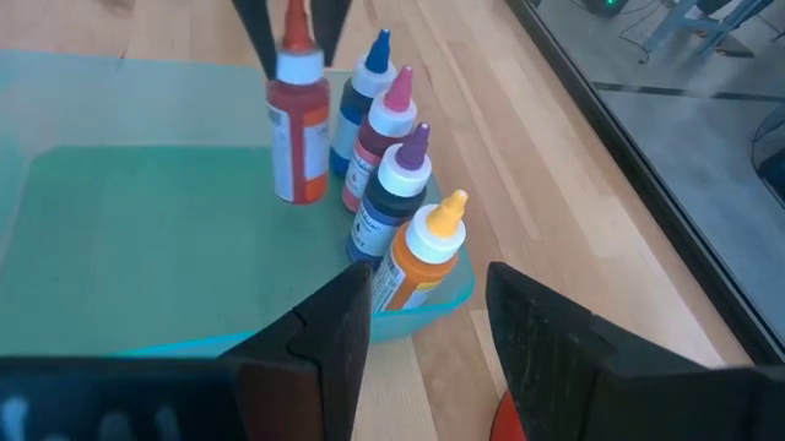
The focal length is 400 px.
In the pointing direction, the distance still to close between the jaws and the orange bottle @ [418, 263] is 8cm.
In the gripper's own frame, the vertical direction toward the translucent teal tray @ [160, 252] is down.
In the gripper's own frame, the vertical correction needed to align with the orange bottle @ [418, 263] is 4cm down.
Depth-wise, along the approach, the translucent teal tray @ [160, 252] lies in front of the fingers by 13cm.
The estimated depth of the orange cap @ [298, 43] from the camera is 20cm.
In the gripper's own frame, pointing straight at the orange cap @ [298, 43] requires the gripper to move up.
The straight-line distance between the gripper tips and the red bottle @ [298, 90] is 14cm.
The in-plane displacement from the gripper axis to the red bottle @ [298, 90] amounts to 6cm left and 5cm up.
